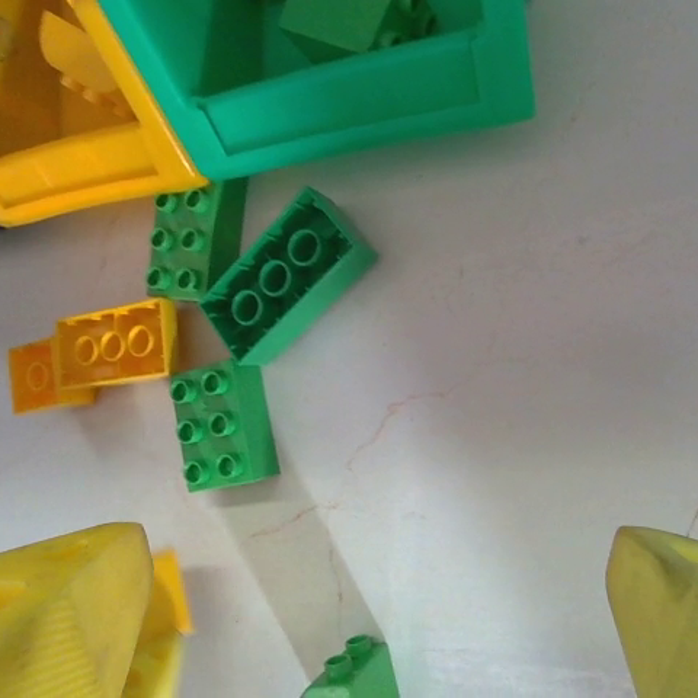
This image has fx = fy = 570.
Measured from the fingertips in the gripper frame, the green container near x=348, y=102 lies 1 centimeter to the left, 6 centimeters up and 13 centimeters forward.
